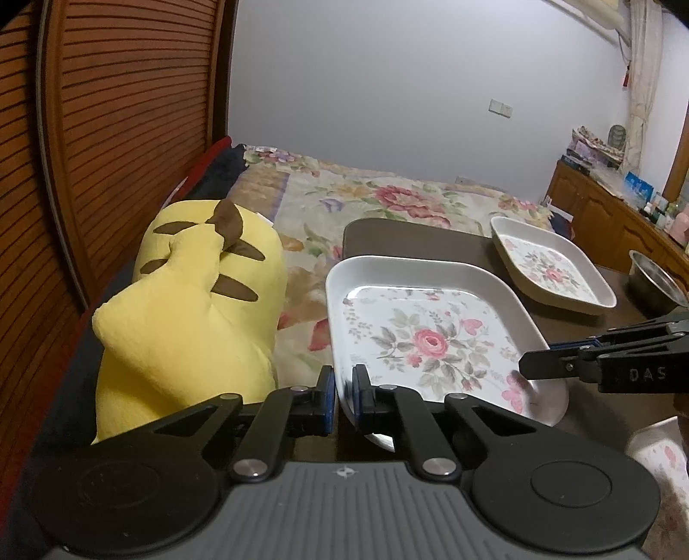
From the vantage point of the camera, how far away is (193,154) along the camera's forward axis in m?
0.859

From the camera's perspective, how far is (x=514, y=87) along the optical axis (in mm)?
1571

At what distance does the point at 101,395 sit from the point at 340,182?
1.068 m

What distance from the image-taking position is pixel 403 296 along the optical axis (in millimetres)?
231

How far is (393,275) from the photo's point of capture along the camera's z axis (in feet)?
0.767

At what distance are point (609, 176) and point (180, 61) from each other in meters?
2.268

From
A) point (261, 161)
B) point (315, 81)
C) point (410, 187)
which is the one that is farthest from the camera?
point (315, 81)

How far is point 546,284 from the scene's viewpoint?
29.1 cm

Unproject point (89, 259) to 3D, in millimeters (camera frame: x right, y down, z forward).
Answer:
(-492, -75, 458)

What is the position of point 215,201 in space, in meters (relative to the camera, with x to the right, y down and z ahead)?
(-0.187, -0.138, 0.410)

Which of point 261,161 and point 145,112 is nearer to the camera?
point 145,112

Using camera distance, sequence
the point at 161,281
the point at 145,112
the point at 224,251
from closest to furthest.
the point at 161,281 → the point at 224,251 → the point at 145,112

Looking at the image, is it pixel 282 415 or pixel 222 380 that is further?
pixel 222 380

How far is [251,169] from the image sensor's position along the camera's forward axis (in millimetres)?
1009

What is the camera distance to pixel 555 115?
5.403 feet

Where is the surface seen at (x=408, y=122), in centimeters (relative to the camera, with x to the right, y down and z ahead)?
(38.2, -112.8, 180.4)

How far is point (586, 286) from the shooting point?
30.9 centimetres

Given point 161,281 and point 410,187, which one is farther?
point 410,187

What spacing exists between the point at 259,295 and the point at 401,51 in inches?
74.54

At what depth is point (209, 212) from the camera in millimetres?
379

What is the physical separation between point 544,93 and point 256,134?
1.997m

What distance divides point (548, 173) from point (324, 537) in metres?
2.626

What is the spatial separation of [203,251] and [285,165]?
0.927 metres
